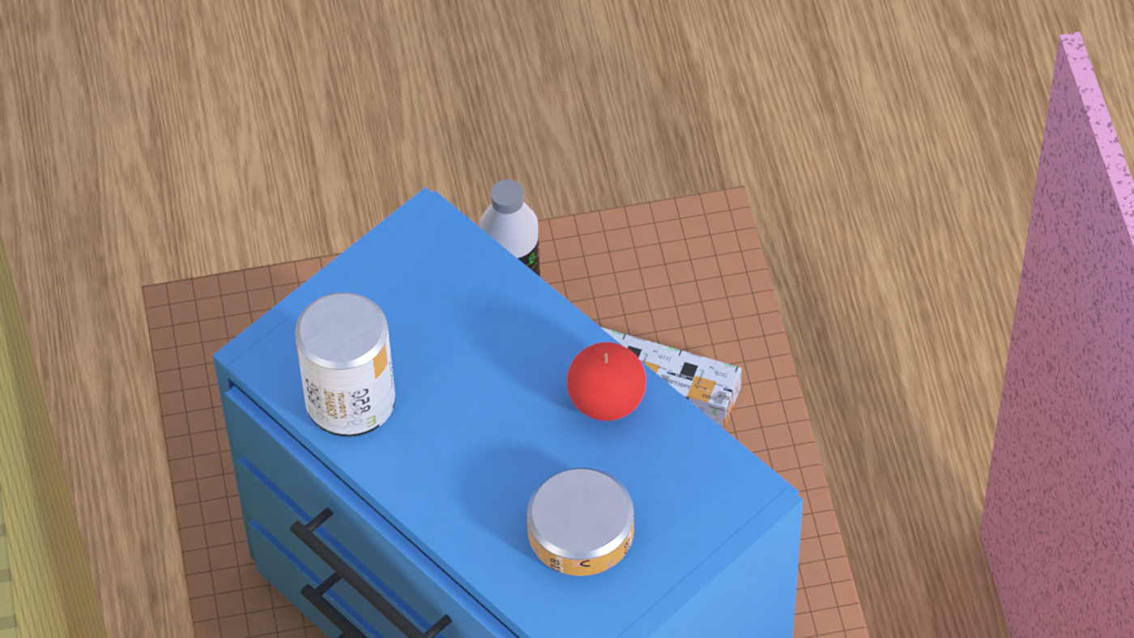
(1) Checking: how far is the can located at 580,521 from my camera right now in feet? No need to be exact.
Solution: 9 feet
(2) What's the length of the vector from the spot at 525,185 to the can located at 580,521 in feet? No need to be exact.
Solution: 5 feet
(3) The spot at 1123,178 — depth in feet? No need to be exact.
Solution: 10 feet
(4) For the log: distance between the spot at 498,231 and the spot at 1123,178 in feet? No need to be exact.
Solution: 2 feet
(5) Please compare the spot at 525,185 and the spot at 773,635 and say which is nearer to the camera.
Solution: The spot at 773,635
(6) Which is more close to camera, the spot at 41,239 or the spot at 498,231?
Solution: The spot at 498,231
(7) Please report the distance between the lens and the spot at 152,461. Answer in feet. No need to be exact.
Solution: 14 feet
